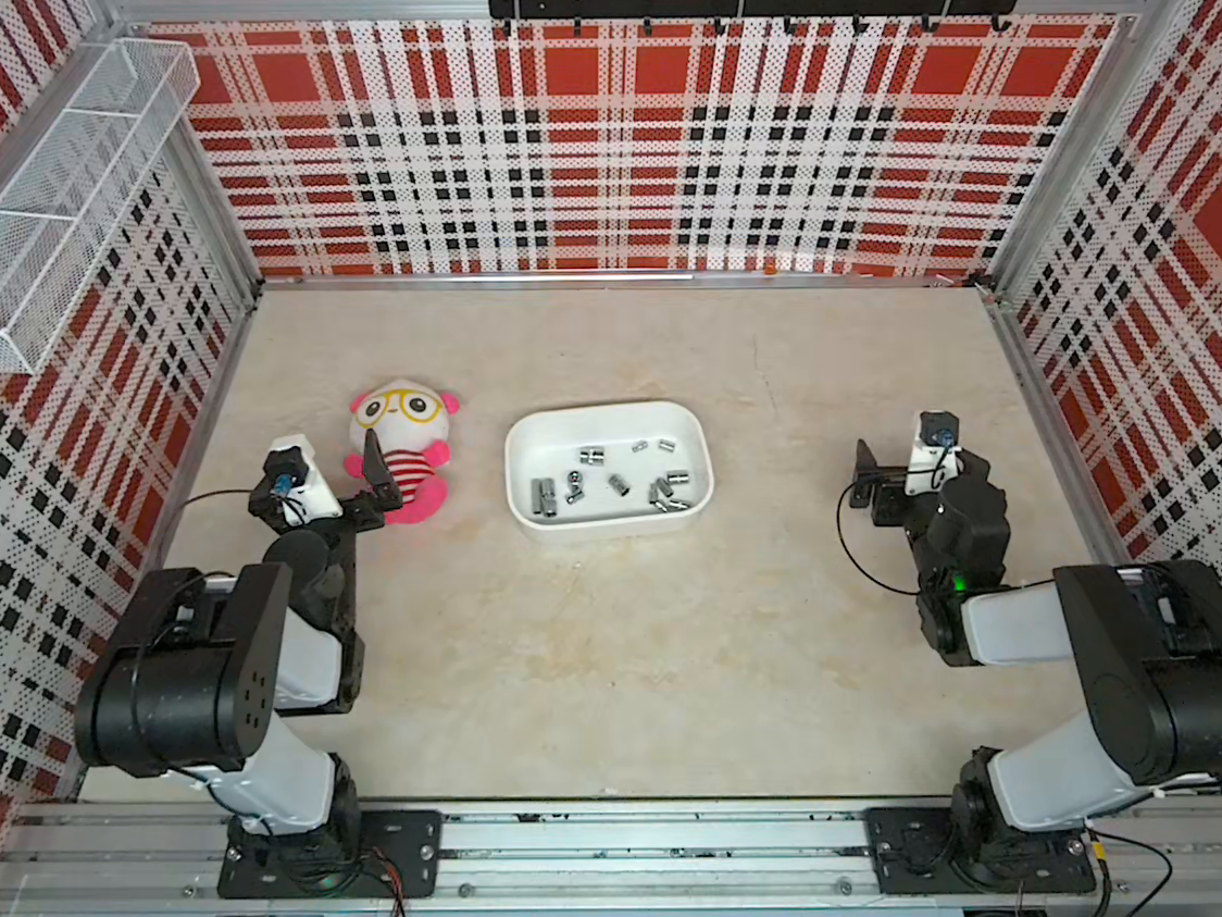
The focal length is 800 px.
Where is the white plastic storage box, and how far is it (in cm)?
(570, 465), 101.7 cm
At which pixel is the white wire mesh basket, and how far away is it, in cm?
(0, 308), 69.4 cm
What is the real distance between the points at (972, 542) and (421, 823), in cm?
58.0
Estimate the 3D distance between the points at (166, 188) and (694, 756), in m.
0.956
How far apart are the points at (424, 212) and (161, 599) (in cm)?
78.7
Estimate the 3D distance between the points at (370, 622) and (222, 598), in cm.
39.3
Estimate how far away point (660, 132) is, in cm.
109.4
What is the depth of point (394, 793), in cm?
78.4
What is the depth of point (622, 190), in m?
1.174
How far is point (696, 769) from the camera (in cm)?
80.0
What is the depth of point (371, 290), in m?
1.267
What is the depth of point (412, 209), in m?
1.205
